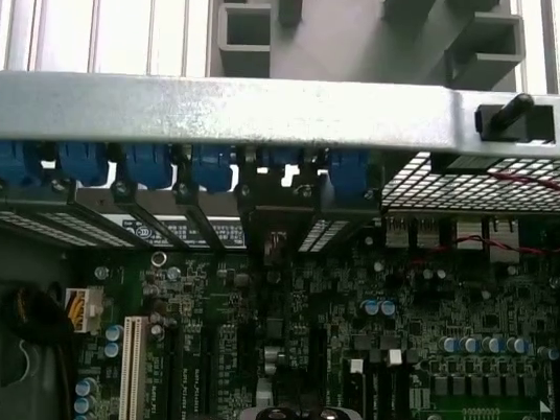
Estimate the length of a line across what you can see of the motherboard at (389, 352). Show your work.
True size: about 27.7 cm
Opposite edges: (79, 346), (559, 356)
Apparent size = sqrt((559 - 79)^2 + (356 - 346)^2) = 480 px
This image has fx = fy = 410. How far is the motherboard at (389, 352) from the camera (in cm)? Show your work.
Distance = focal length * true size / apparent size = 410 * 27.7 / 480 = 23.7 cm
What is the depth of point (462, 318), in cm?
24.2
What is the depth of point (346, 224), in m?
0.16
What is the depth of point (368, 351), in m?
0.23
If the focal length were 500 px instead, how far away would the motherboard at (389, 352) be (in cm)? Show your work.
Distance = focal length * true size / apparent size = 500 * 27.7 / 480 = 28.9 cm
